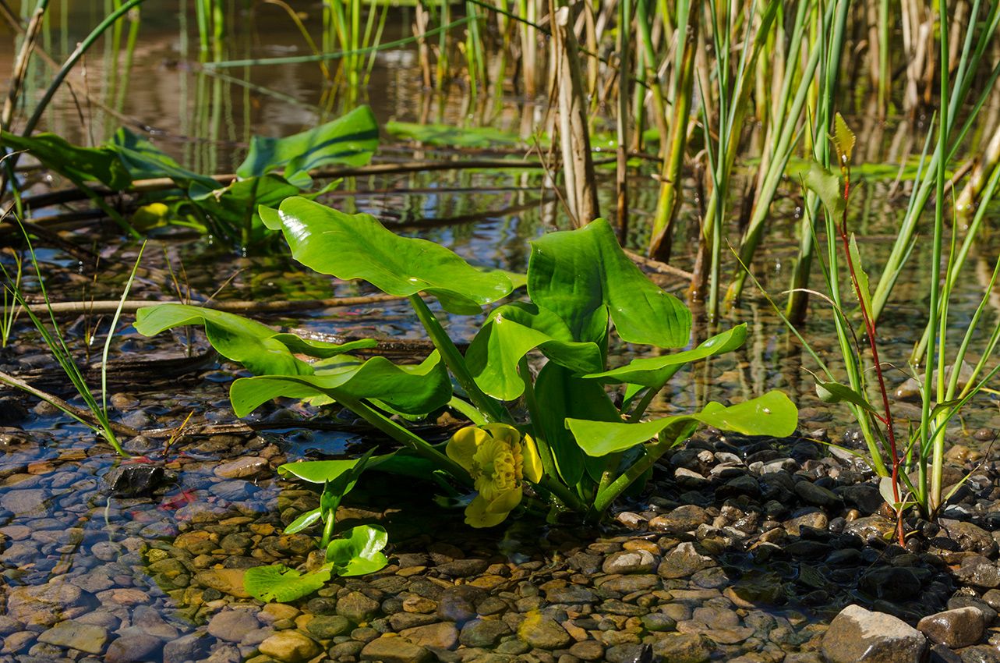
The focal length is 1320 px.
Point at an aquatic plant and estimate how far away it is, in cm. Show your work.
Location: (501, 363)
Opposite edges: (141, 313), (791, 428)
Apparent span = √((791 - 141)² + (428 - 313)²) = 660 px
Actual span ≈ 48.5 cm
Depth = focal length × actual span / apparent span = 1320 × 48.5 / 660 = 97.0 cm
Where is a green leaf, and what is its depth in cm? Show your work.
Location: (382, 257)
Opposite edges: (260, 213), (500, 297)
Apparent span = √((500 - 260)² + (297 - 213)²) = 254 px
Actual span ≈ 18.3 cm
Depth = focal length × actual span / apparent span = 1320 × 18.3 / 254 = 95.1 cm
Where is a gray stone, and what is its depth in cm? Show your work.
Location: (76, 637)
Opposite edges: (39, 635), (107, 640)
Apparent span = √((107 - 39)² + (640 - 635)²) = 68 px
Actual span ≈ 4.5 cm
Depth = focal length × actual span / apparent span = 1320 × 4.5 / 68 = 87.4 cm
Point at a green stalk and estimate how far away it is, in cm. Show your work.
Location: (457, 363)
Opposite edges: (410, 295), (499, 422)
Apparent span = √((499 - 410)² + (422 - 295)²) = 155 px
Actual span ≈ 11.5 cm
Depth = focal length × actual span / apparent span = 1320 × 11.5 / 155 = 97.9 cm
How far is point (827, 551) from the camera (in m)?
0.985
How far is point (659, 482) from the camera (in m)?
1.096
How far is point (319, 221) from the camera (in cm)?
95.1
